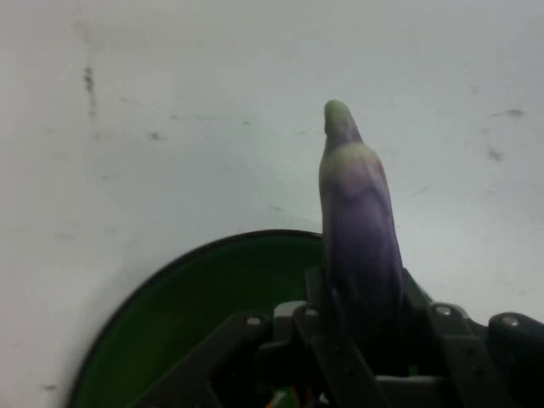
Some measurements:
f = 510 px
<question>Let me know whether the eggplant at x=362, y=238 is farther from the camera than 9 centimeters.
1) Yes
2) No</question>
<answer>1) Yes</answer>
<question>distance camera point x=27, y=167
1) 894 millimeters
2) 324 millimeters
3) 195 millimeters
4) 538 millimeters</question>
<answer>2) 324 millimeters</answer>
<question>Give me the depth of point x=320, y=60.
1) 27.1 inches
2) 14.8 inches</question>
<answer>2) 14.8 inches</answer>
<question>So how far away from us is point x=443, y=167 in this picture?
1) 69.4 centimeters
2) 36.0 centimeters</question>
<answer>2) 36.0 centimeters</answer>
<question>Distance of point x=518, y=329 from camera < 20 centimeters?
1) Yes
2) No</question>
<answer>1) Yes</answer>
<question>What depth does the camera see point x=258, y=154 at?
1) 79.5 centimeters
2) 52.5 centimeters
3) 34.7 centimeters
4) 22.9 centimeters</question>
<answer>3) 34.7 centimeters</answer>
